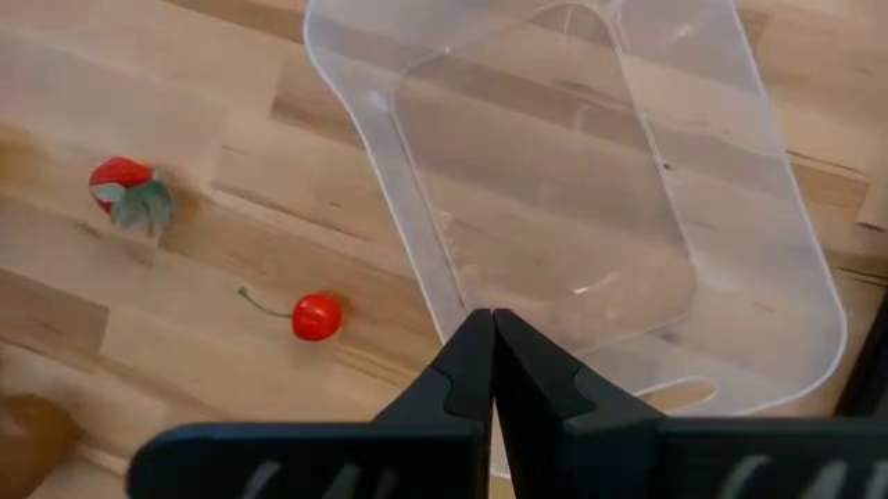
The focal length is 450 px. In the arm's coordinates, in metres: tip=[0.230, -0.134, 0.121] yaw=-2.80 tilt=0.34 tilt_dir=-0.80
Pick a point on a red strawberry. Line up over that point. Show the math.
Red strawberry: pixel (128, 187)
Going straight down, the gripper lands at: (509, 268)
Error right in the picture: about -0.202 m
Error up in the picture: about 0.044 m
Picture right, in the arm's axes = (cos(yaw), sin(yaw)) = (cos(-2.80), sin(-2.80)) = (-0.942, -0.335)
Picture up, in the arm's axes = (-sin(yaw), cos(yaw)) = (0.335, -0.942)
Move = error right * picture right + error up * picture up = -0.202 * (-0.942, -0.335) + 0.044 * (0.335, -0.942) = (0.205, 0.026) m
New position = tip + move = (0.230, -0.134) + (0.205, 0.026) = (0.435, -0.108) m
Length of the move = sqrt(0.205^2 + 0.026^2) = 0.207 m
Lined up to begin with (within 0.02 m)? 0.207 >= 0.02, so no
